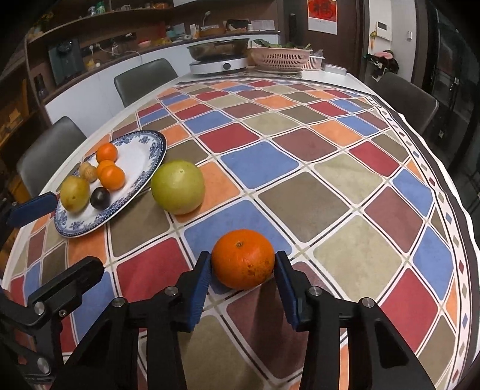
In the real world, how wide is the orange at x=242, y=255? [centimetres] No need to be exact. Around 4cm.
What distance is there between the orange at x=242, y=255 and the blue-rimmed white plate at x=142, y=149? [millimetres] Around 239mm.
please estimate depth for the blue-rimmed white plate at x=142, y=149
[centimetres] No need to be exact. Around 25cm.
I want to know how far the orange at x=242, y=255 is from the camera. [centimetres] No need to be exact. Around 10cm.
